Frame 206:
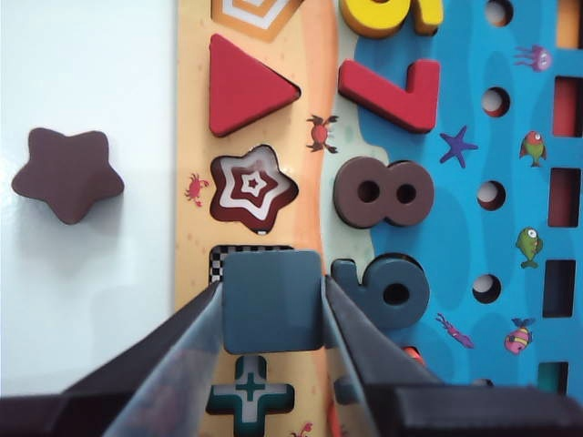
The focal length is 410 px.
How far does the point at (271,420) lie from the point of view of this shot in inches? 6.3in
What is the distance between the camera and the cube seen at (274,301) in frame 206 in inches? 4.3in
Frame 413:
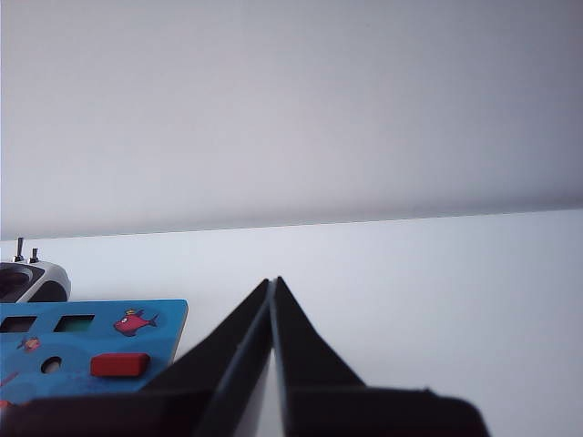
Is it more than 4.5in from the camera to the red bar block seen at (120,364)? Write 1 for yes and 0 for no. 1
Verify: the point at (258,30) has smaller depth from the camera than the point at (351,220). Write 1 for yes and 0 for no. 1
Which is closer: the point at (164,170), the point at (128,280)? the point at (128,280)
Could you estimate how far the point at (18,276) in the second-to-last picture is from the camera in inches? 6.1in
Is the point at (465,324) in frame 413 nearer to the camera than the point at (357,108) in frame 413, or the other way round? the point at (465,324) in frame 413
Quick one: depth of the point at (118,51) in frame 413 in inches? 20.9in
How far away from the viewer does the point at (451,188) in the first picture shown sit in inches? 6.9in
